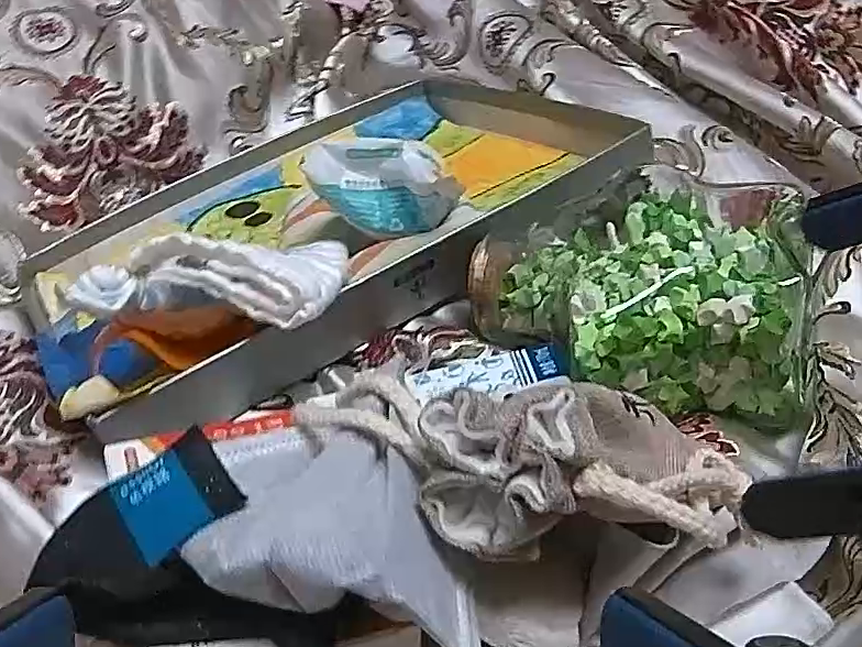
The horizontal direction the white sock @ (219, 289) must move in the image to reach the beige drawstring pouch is right.
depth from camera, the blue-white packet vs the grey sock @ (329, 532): farther
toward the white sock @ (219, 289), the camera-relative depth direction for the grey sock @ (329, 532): farther
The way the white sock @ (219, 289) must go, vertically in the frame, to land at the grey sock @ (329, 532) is down.
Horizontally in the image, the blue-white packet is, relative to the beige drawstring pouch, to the left.
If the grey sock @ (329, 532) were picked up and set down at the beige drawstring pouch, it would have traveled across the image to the right.
